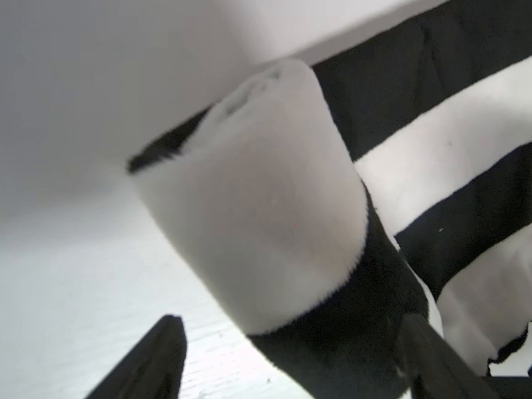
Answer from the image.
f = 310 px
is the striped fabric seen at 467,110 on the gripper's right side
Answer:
Yep
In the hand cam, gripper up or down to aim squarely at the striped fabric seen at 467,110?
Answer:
Up
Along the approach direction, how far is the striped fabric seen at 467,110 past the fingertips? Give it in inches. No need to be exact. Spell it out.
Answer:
Six inches
